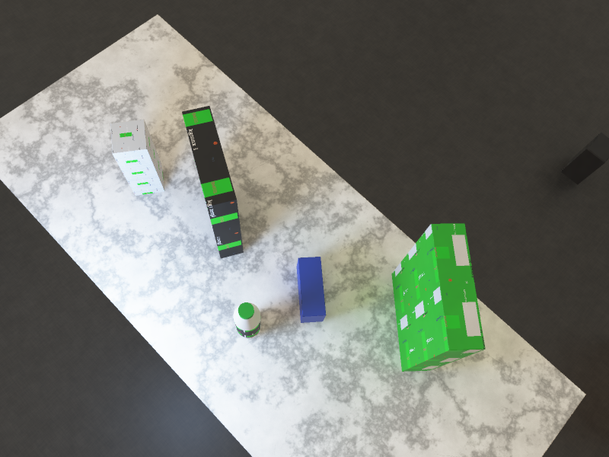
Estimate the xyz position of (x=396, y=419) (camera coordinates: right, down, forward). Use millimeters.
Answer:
(191, 394, 1064)

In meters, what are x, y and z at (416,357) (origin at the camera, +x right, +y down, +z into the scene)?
(0.216, 0.250, 0.995)

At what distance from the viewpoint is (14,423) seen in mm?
1810

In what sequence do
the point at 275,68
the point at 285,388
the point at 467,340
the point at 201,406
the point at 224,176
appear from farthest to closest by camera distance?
the point at 275,68 > the point at 201,406 > the point at 285,388 > the point at 224,176 > the point at 467,340

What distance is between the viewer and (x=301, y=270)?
1.10 meters

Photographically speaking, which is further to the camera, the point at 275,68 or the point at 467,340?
the point at 275,68

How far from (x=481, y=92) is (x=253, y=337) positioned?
190.2cm

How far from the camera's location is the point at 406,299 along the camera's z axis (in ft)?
3.46

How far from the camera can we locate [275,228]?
47.31 inches

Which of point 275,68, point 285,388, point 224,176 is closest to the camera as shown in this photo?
point 224,176

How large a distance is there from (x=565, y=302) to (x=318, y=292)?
4.851 ft

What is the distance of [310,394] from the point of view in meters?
1.07

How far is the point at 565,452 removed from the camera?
190.2 cm

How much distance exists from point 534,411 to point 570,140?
1725 millimetres

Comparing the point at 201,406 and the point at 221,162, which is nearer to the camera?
the point at 221,162

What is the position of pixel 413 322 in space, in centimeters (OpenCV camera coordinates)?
(21.4, 18.4, 100.8)

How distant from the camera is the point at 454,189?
2.28 meters

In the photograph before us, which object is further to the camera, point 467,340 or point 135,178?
point 135,178

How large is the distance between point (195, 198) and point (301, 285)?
341mm

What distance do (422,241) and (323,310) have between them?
0.26 metres

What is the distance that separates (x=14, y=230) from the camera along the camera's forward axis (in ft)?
6.79

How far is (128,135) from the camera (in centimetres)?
104.4

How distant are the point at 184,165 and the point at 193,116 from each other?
0.988ft
